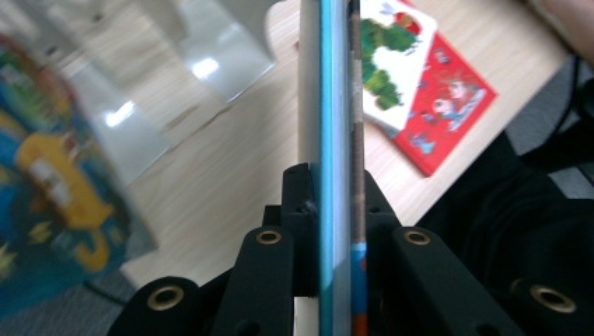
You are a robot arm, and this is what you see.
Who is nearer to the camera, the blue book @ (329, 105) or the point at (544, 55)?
blue book @ (329, 105)
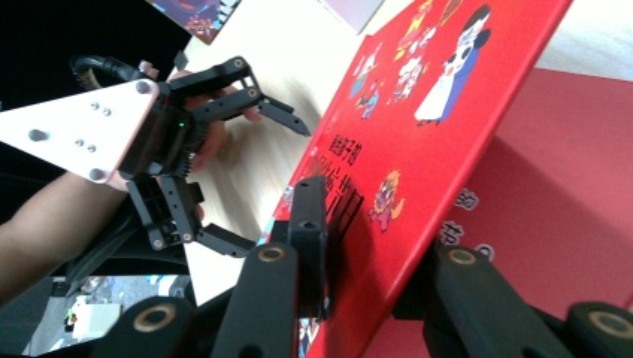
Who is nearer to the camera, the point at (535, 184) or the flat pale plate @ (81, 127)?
point at (535, 184)
